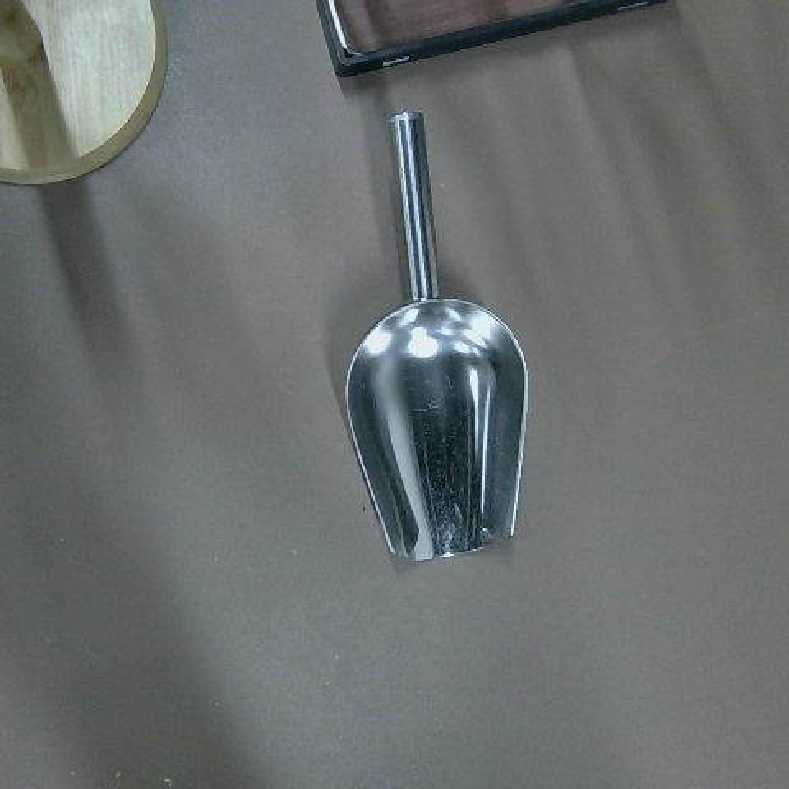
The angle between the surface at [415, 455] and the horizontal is 12°.
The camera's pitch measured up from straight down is 10°.
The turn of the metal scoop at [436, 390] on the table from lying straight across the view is 80°.
